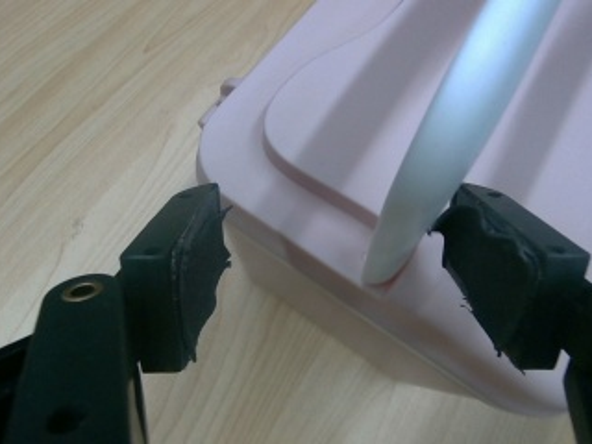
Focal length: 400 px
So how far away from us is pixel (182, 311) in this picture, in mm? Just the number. 78
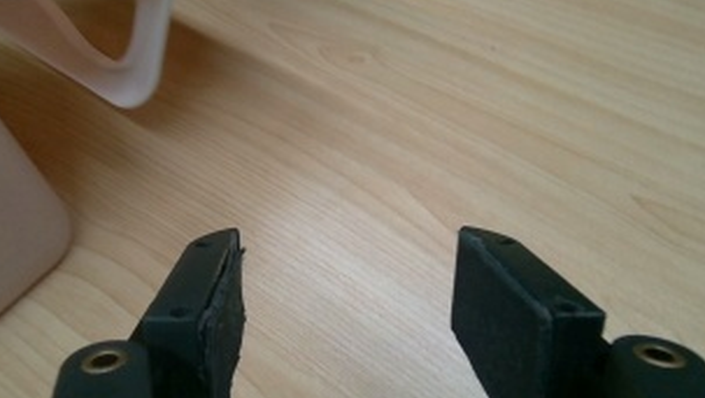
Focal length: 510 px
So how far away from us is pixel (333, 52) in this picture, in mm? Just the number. 300
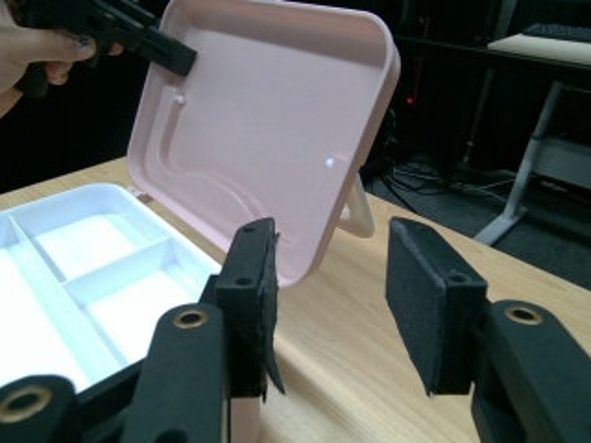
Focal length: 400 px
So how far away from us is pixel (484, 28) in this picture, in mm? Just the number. 1431
